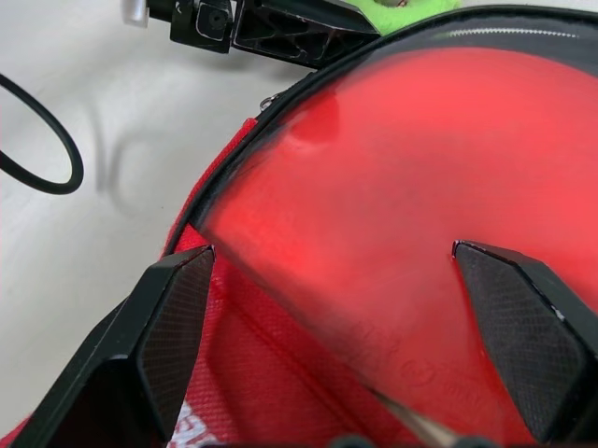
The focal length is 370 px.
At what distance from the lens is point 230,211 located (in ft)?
0.42

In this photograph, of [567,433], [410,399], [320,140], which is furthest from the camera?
[320,140]

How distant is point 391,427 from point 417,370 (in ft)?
0.05

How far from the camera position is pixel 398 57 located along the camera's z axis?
142 millimetres

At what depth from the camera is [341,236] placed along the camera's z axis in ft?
0.39

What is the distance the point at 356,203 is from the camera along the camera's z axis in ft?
0.40

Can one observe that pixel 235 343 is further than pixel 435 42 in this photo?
No

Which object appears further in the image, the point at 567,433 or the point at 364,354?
the point at 364,354

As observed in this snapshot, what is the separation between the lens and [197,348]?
0.09 metres

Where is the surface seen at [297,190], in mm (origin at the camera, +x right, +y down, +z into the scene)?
(1, -11, 128)

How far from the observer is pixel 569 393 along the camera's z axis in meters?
0.06

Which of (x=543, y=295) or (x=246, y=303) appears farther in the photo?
(x=246, y=303)

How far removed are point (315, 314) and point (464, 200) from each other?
2.30 inches

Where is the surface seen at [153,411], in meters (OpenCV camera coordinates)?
(-0.025, 0.033, 0.065)

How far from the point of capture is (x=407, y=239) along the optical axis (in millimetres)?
113

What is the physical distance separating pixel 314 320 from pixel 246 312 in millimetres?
20

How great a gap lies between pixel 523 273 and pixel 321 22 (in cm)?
12.0

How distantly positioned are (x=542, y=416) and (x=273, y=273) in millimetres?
74

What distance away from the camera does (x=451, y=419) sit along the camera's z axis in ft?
0.29

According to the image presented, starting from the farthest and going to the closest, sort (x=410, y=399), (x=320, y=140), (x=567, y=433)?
(x=320, y=140) → (x=410, y=399) → (x=567, y=433)

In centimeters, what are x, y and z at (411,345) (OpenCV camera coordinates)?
(3.1, 3.3, 9.8)

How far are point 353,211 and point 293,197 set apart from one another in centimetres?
2.1

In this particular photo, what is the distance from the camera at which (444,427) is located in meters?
0.09
